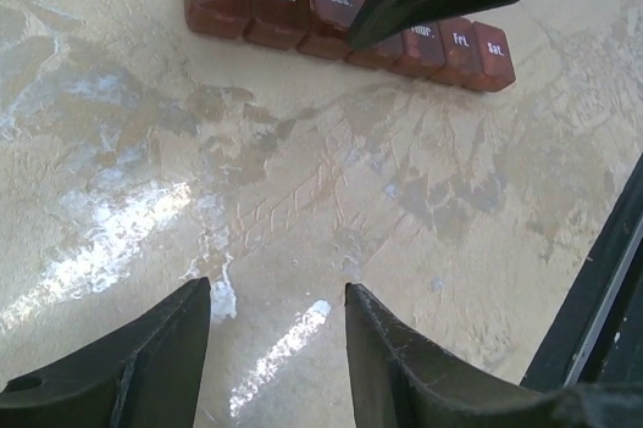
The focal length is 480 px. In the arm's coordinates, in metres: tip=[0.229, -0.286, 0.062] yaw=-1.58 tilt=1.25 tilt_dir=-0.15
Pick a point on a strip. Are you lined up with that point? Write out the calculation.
Strip: at (271, 3)
Spot straight below the gripper: (231, 323)
Error right in the picture ≈ 0.003 m
Error up in the picture ≈ 0.141 m
Picture right, in the arm's axes = (cos(yaw), sin(yaw)) = (cos(-1.58), sin(-1.58)) = (-0.009, -1.000)
Picture up, in the arm's axes = (-sin(yaw), cos(yaw)) = (1.000, -0.009)
Move = error right · picture right + error up · picture up = 0.003 · (-0.009, -1.000) + 0.141 · (1.000, -0.009) = (0.141, -0.004) m
Target = tip + move = (0.229, -0.286) + (0.141, -0.004) = (0.370, -0.290) m
Length of the move = √(0.141² + (-0.004)²) = 0.141 m
Lined up (within 0.02 m)? 0.141 ≥ 0.02, so no
